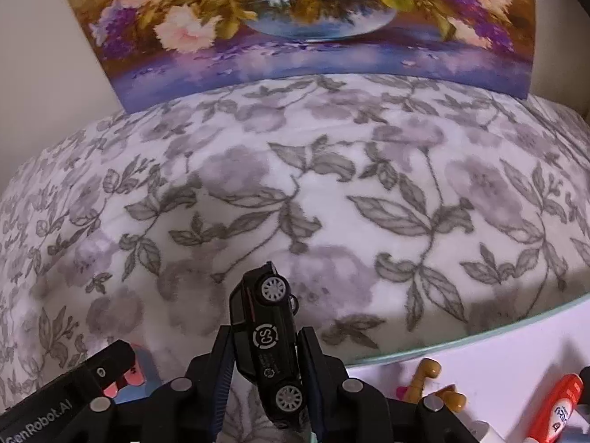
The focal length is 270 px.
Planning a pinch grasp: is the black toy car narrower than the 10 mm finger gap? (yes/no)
No.
